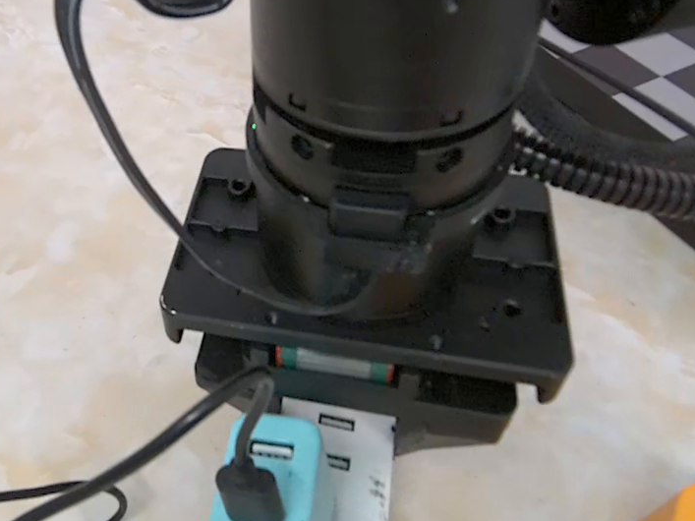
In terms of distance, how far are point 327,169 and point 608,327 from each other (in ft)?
0.740

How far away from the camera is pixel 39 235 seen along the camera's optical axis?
303 mm

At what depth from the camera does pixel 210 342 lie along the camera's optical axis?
192 mm

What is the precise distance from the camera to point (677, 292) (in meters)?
0.352

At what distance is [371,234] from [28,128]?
0.937ft

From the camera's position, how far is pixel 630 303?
341 mm

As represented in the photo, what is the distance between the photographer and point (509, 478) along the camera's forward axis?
10.73 inches

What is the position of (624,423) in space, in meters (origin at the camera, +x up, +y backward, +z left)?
(-0.060, -0.299, -0.104)

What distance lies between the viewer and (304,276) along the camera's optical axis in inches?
6.56

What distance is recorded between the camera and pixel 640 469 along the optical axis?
287mm

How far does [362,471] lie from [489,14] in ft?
0.492

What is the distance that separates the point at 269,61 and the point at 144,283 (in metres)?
0.187

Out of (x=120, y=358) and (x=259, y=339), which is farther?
(x=120, y=358)

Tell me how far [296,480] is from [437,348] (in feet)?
0.164

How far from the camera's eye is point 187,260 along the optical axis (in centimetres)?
18.6

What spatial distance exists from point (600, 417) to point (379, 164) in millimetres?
199

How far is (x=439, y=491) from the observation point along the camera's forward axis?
26.3 cm

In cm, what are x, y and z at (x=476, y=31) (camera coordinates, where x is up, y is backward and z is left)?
(3.7, -12.2, -2.0)

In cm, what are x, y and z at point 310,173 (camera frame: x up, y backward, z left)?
(1.8, -14.4, 0.9)
